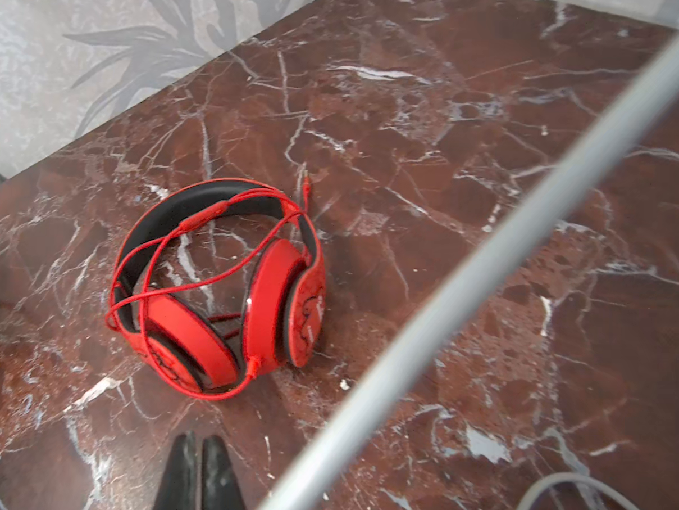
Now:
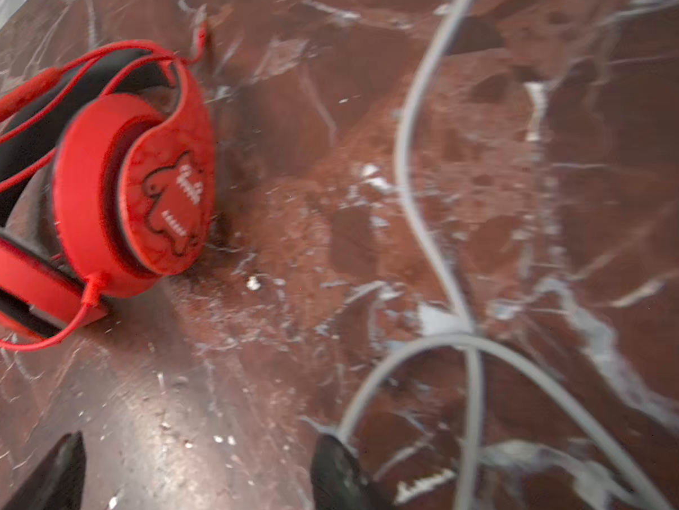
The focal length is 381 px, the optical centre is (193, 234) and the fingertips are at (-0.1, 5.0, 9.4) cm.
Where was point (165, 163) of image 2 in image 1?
[313, 294]
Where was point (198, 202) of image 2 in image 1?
[320, 321]
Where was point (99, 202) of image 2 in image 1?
[275, 313]
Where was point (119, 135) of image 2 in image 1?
[290, 271]
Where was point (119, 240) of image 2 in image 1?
[280, 340]
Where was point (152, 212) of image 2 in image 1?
[304, 325]
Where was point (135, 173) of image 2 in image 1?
[300, 299]
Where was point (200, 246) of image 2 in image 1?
[312, 349]
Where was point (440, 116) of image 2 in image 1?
[484, 302]
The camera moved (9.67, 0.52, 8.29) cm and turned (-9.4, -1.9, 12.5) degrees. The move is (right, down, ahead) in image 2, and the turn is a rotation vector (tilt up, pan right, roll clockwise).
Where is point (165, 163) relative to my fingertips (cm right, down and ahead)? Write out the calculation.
Match in image 1: (313, 294)
Lens distortion: small
Without the rotation = (313, 294) rotated by (9.4, 1.9, -12.5) degrees = (330, 203)
Parallax in x = 330 - 165 = 165 px
Pixels from centre = 330 - 193 = 137 px
Depth = (focal length * move right - pixels from centre * move ahead) / parallax = (381 * 9.67 - 137 * 8.29) / 165 = (3684.27 - 1135.73) / 165 = 2548.54 / 165 = 15.4 cm
Right of the camera ≈ -1.1 cm
Down from the camera ≈ -2.7 cm
Offset = (right, down, depth) - fingertips = (-1.1, -2.7, 15.4) - (-0.1, 5.0, 9.4) = (-1.0, -7.7, 6.0) cm
Between the fingers? no
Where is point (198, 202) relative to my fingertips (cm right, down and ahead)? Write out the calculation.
Match in image 1: (320, 321)
Lens distortion: small
Without the rotation = (320, 321) rotated by (9.4, 1.9, -12.5) degrees = (341, 228)
Parallax in x = 341 - 198 = 143 px
Pixels from centre = 341 - 193 = 148 px
Depth = (focal length * move right - pixels from centre * move ahead) / parallax = (381 * 9.67 - 148 * 8.29) / 143 = (3684.27 - 1226.92) / 143 = 2457.35 / 143 = 17.2 cm
Right of the camera = (x - centre x) * depth / focal length = (198 - 193) * 17.2 / 381 = 0.2 cm
Down from the camera = (y - centre y) * depth / focal length = (202 - 234) * 17.2 / 381 = -1.4 cm
Offset = (right, down, depth) - fingertips = (0.2, -1.4, 17.2) - (-0.1, 5.0, 9.4) = (0.3, -6.4, 7.8) cm
Between the fingers? no
